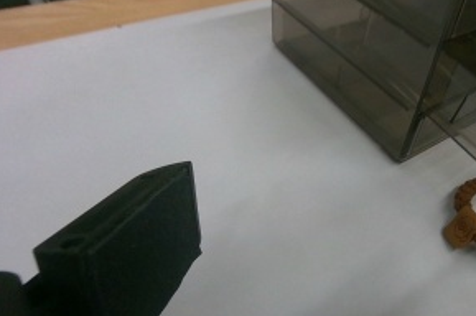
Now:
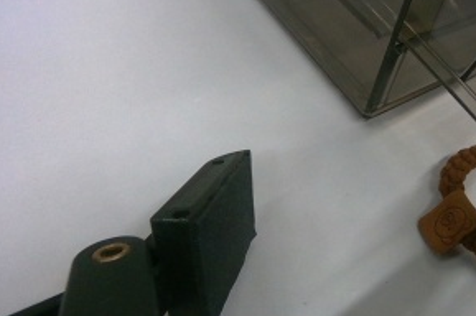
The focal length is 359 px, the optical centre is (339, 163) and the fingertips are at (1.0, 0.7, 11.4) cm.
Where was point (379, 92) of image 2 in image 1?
[408, 145]
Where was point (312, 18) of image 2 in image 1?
[356, 97]
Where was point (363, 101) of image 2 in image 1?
[396, 151]
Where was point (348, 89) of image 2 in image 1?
[385, 143]
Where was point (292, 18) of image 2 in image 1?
[340, 97]
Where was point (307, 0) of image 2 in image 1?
[350, 83]
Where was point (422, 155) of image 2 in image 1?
[440, 186]
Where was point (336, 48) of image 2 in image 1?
[374, 115]
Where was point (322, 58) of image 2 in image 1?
[363, 123]
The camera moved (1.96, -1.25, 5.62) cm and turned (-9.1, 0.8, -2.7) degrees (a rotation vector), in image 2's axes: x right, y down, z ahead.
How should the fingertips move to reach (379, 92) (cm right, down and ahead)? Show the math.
In image 1: (408, 145)
Lens distortion: small
Without the rotation = (408, 145) rotated by (9.1, -0.8, 2.7) degrees = (406, 90)
Disparity in x = 406 − 379 = 27 px
Pixels from centre = 406 − 339 = 67 px
Depth = (focal length × move right − pixels from centre × move ahead) ÷ disparity = (359 × 1.96 − 67 × 5.62) ÷ 27 = (703.64 − 376.54) ÷ 27 = 327.1 ÷ 27 = 12.1 cm
Right of the camera = (x − centre x) × depth ÷ focal length = (379 − 339) × 12.1 ÷ 359 = 1.3 cm
Down from the camera = (y − centre y) × depth ÷ focal length = (92 − 163) × 12.1 ÷ 359 = -2.4 cm
From the fingertips = (right, down, depth) − fingertips = (1.3, -2.4, 12.1) − (1.0, 0.7, 11.4) = (0.3, -3.1, 0.7) cm
Would the fingertips close on that exact spot? no
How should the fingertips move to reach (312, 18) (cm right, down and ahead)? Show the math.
In image 1: (356, 97)
Lens distortion: small
Without the rotation = (356, 97) rotated by (9.1, -0.8, 2.7) degrees = (356, 37)
Disparity in x = 356 − 312 = 44 px
Pixels from centre = 356 − 339 = 17 px
Depth = (focal length × move right − pixels from centre × move ahead) ÷ disparity = (359 × 1.96 − 17 × 5.62) ÷ 44 = (703.64 − 95.54) ÷ 44 = 608.1 ÷ 44 = 13.8 cm
Right of the camera = (x − centre x) × depth ÷ focal length = (312 − 339) × 13.8 ÷ 359 = -1.0 cm
Down from the camera = (y − centre y) × depth ÷ focal length = (18 − 163) × 13.8 ÷ 359 = -5.6 cm
From the fingertips = (right, down, depth) − fingertips = (-1.0, -5.6, 13.8) − (1.0, 0.7, 11.4) = (-2.0, -6.3, 2.4) cm
Would the fingertips close on that exact spot? no
